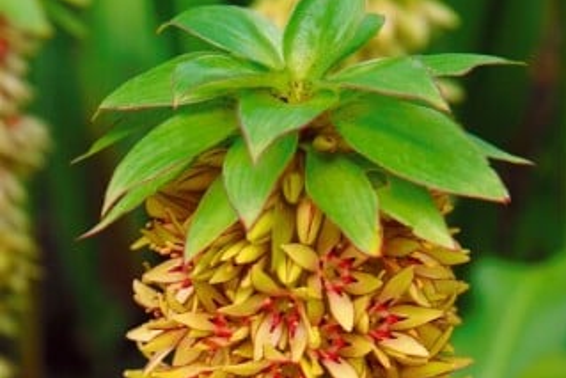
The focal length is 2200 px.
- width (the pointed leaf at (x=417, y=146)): 1.6 cm
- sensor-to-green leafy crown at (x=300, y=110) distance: 48.1 cm
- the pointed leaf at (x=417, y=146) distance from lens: 49.0 cm
